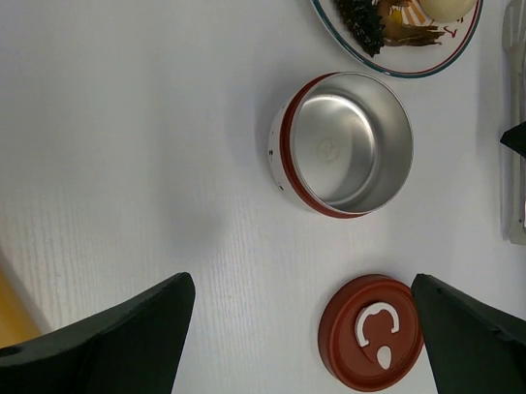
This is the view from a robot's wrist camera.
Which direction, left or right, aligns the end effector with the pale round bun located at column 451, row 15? right
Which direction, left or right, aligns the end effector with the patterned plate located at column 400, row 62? right
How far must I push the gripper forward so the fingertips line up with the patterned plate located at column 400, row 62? 27.1 centimetres
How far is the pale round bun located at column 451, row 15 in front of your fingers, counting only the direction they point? 30.6 centimetres
